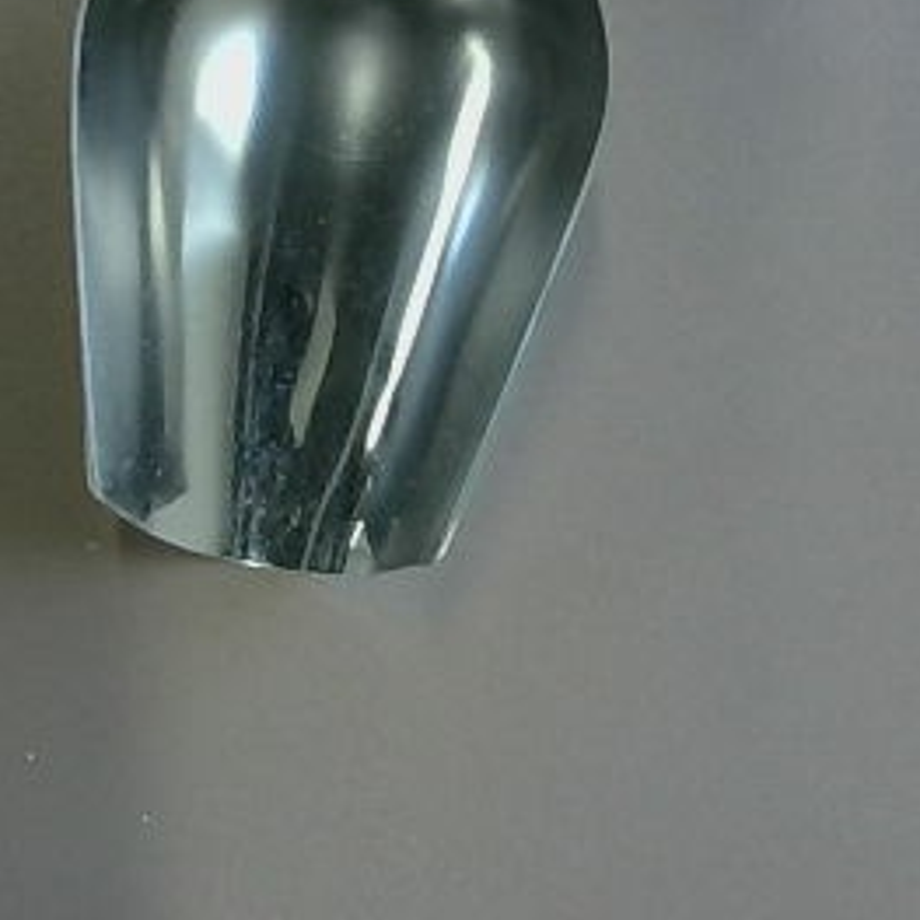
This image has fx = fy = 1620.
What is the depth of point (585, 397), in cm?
32.7
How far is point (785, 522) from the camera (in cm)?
32.6
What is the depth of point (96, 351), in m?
0.301
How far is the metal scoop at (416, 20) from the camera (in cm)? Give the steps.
Real span ≈ 9.3 cm
Edge pixels: (78, 20), (603, 20)
Apparent span = 603 − 78 = 525 px
Depth = focal length × real span ÷ apparent span = 1620 × 9.3 ÷ 525 = 28.7 cm
